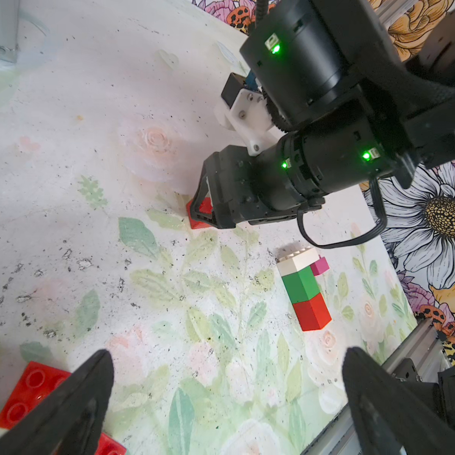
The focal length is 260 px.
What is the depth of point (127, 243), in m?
0.260
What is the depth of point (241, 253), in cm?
34.8
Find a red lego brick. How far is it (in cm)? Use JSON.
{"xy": [311, 311], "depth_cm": 34.9}
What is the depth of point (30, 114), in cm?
24.9
